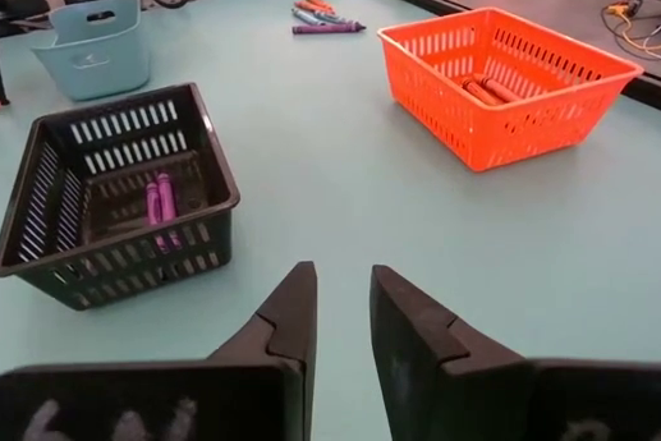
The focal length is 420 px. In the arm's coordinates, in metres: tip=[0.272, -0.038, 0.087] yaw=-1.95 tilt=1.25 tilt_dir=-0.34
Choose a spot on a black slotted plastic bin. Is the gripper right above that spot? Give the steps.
Black slotted plastic bin: pixel (58, 208)
Where the gripper would land: (361, 438)
Gap right in the picture ≈ -0.169 m
Gap up in the picture ≈ 0.125 m
Picture right, in the arm's axes = (cos(yaw), sin(yaw)) = (cos(-1.95), sin(-1.95)) = (-0.370, -0.929)
Picture up, in the arm's axes = (-sin(yaw), cos(yaw)) = (0.929, -0.370)
Move = gap right · picture right + gap up · picture up = -0.169 · (-0.370, -0.929) + 0.125 · (0.929, -0.370) = (0.179, 0.111) m
New position = tip + move = (0.272, -0.038) + (0.179, 0.111) = (0.451, 0.073) m
Length of the move = √(0.179² + 0.111²) = 0.211 m
Lined up (within 0.02 m)? 0.211 ≥ 0.02, so no
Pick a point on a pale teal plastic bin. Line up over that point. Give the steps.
Pale teal plastic bin: pixel (93, 59)
Where the gripper would land: (361, 438)
Gap right in the picture ≈ -0.219 m
Gap up in the picture ≈ 0.330 m
Picture right, in the arm's axes = (cos(yaw), sin(yaw)) = (cos(-1.95), sin(-1.95)) = (-0.370, -0.929)
Picture up, in the arm's axes = (-sin(yaw), cos(yaw)) = (0.929, -0.370)
Move = gap right · picture right + gap up · picture up = -0.219 · (-0.370, -0.929) + 0.330 · (0.929, -0.370) = (0.388, 0.081) m
New position = tip + move = (0.272, -0.038) + (0.388, 0.081) = (0.660, 0.043) m
Length of the move = √(0.388² + 0.081²) = 0.396 m
Lined up to begin with (within 0.02 m)? 0.396 ≥ 0.02, so no
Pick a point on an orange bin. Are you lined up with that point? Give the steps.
Orange bin: pixel (463, 50)
Where the gripper would land: (361, 438)
Gap right in the picture ≈ 0.122 m
Gap up in the picture ≈ 0.303 m
Picture right, in the arm's axes = (cos(yaw), sin(yaw)) = (cos(-1.95), sin(-1.95)) = (-0.370, -0.929)
Picture up, in the arm's axes = (-sin(yaw), cos(yaw)) = (0.929, -0.370)
Move = gap right · picture right + gap up · picture up = 0.122 · (-0.370, -0.929) + 0.303 · (0.929, -0.370) = (0.236, -0.225) m
New position = tip + move = (0.272, -0.038) + (0.236, -0.225) = (0.508, -0.263) m
Length of the move = √(0.236² + (-0.225)²) = 0.326 m
Lined up (within 0.02 m)? 0.326 ≥ 0.02, so no
